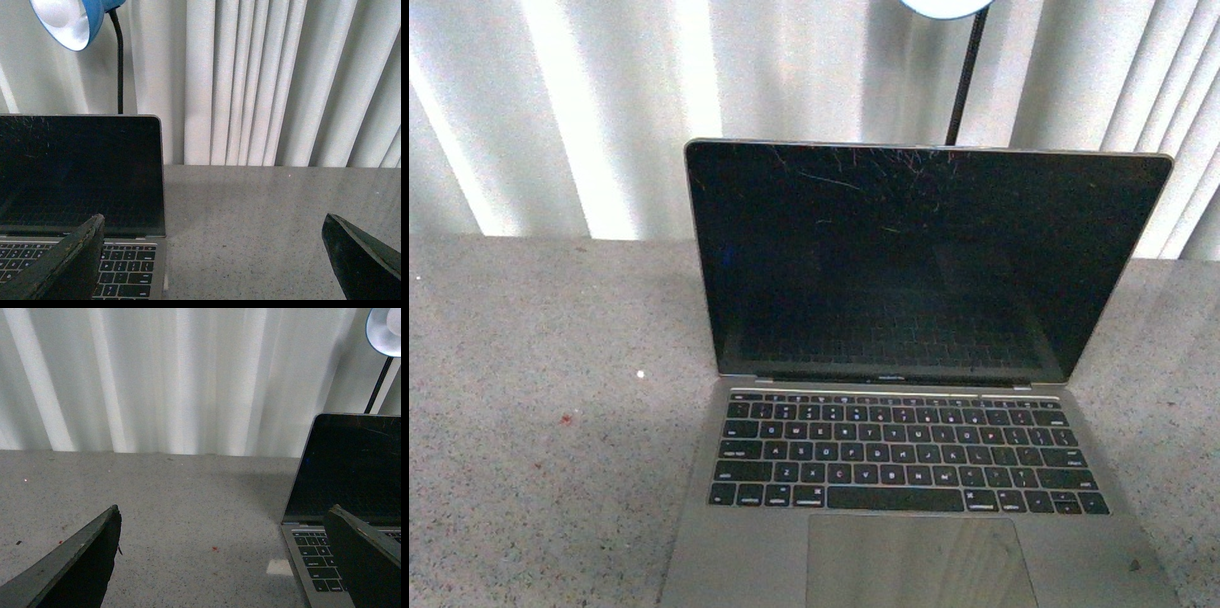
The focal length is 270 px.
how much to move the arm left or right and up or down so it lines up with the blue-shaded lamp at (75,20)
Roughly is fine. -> 159 mm to the left and 58 mm up in the end effector's frame.
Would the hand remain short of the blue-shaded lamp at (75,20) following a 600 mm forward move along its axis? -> No.
